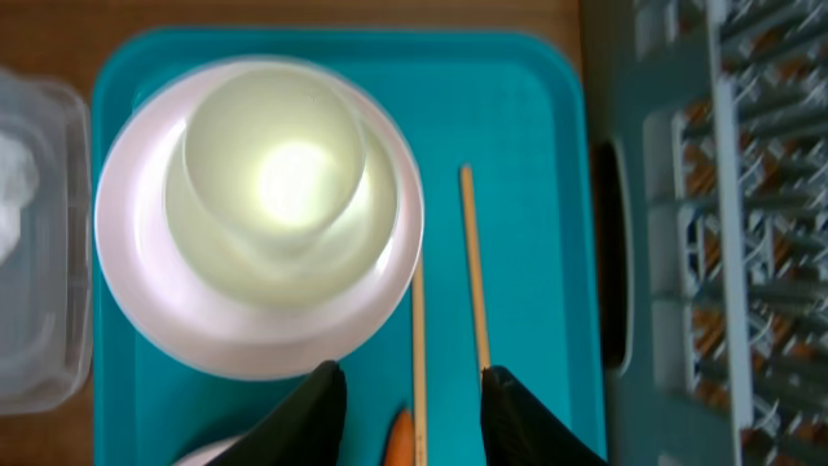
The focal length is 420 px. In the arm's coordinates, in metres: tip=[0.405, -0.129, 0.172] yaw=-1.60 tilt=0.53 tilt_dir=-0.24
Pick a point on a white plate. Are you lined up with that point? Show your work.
White plate: at (239, 341)
Spot straight below the gripper: (381, 306)
Error right in the image ≈ -0.083 m
Error up in the image ≈ -0.021 m
Image right, in the arm's axes = (cos(yaw), sin(yaw)) = (cos(-1.60), sin(-1.60)) = (-0.029, -1.000)
Image up, in the arm's axes = (-sin(yaw), cos(yaw)) = (1.000, -0.029)
Move = error right × image right + error up × image up = -0.083 × (-0.029, -1.000) + (-0.021) × (1.000, -0.029) = (-0.019, 0.084) m
Target = tip + move = (0.405, -0.129) + (-0.019, 0.084) = (0.386, -0.045) m
Length of the move = √((-0.019)² + 0.084²) = 0.086 m
Lined up (within 0.02 m)? 0.086 ≥ 0.02, so no
